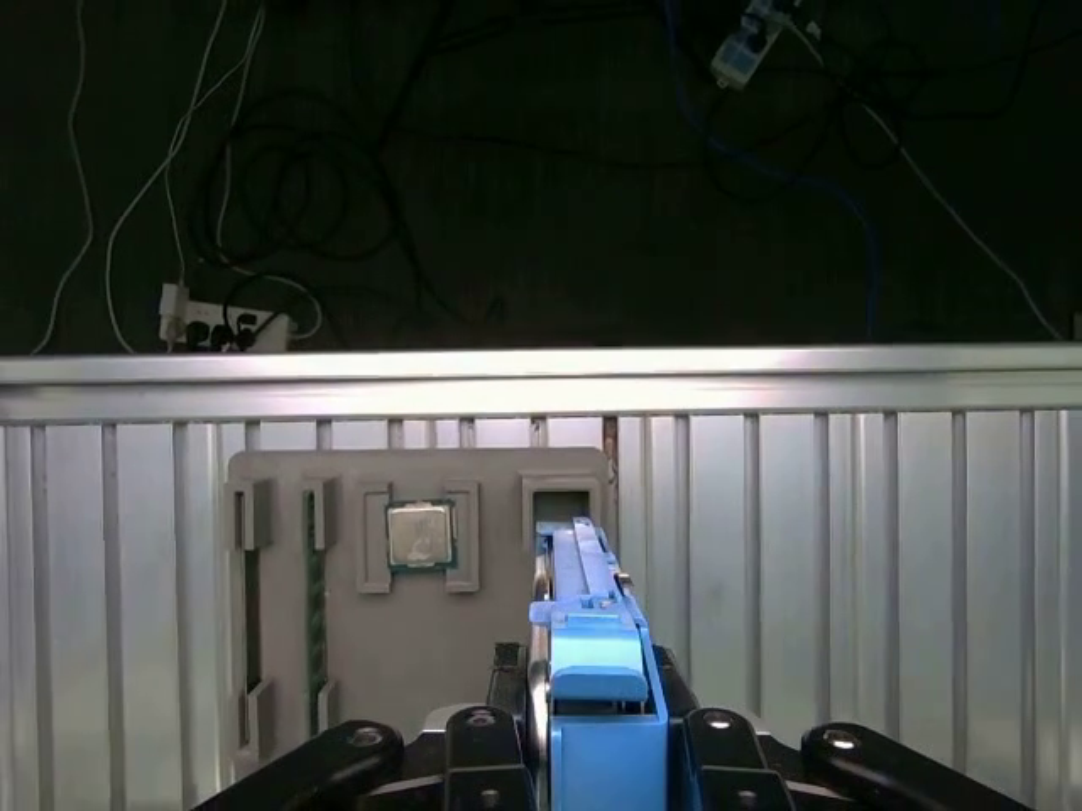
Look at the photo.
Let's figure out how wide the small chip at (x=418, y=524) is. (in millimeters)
Probably around 33 mm.
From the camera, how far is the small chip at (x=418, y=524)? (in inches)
Looks like 14.0 in.
